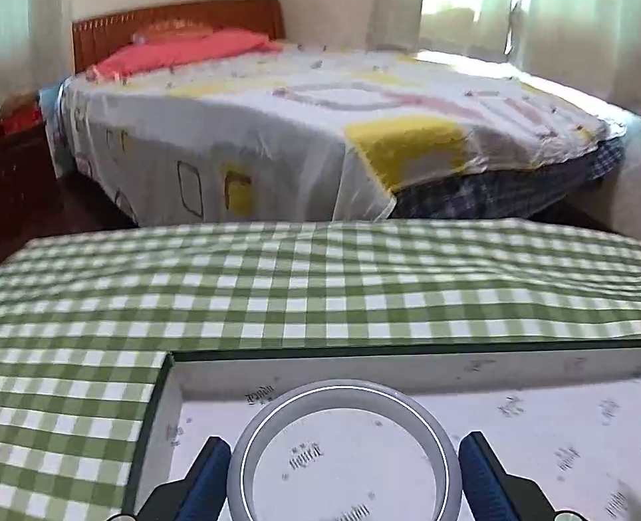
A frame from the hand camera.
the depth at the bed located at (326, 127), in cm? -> Around 48.3cm
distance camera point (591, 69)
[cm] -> Around 119.1cm
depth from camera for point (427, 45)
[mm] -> Around 1715mm
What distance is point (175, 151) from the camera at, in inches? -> Around 30.4in
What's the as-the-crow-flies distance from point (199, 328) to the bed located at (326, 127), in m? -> Around 0.306m
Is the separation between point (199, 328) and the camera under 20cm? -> No
